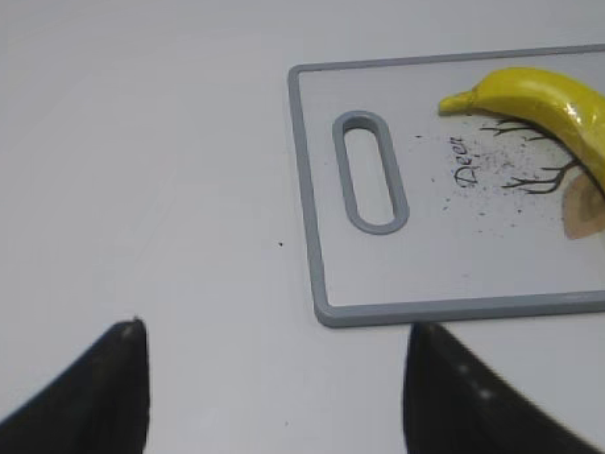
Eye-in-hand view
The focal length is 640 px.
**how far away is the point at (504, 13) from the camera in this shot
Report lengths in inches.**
21.7

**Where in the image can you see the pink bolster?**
not found

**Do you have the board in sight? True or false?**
true

